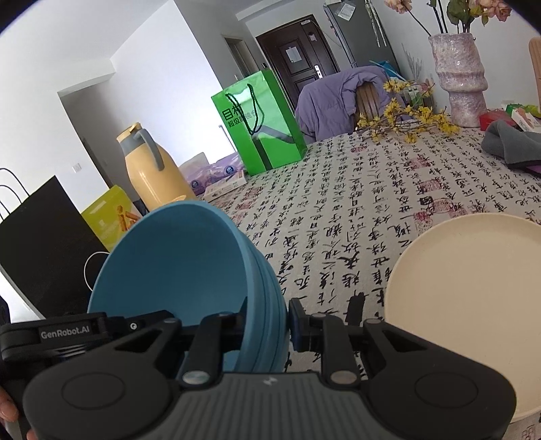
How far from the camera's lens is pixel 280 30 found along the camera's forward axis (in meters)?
3.348

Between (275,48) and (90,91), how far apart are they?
3.330m

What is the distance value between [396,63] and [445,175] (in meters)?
2.839

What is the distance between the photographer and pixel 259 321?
0.310 ft

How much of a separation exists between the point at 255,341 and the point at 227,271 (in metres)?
0.090

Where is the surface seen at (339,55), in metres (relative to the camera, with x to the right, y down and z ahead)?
(1.199, -3.335, 3.383)

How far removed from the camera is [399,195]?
341mm

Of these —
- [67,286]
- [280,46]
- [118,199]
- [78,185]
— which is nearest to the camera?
[67,286]

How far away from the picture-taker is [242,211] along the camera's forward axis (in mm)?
532

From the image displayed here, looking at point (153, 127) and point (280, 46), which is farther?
point (280, 46)

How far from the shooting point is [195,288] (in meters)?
0.184

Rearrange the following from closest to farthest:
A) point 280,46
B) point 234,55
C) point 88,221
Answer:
point 88,221, point 234,55, point 280,46

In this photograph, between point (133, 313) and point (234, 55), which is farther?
point (234, 55)

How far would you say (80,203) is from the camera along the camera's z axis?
6.992ft

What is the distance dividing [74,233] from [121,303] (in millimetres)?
468

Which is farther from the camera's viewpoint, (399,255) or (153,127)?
(153,127)

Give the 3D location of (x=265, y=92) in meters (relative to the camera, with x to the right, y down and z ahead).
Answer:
(-0.016, -0.385, 0.556)

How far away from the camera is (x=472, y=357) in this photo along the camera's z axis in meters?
0.134

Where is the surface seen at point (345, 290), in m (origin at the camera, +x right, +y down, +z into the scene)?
(0.078, 0.048, 0.254)

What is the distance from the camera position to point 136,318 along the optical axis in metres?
0.147

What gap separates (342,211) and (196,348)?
34.1 centimetres

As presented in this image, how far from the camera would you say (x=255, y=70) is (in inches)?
134.77

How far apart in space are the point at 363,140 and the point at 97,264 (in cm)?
73.3
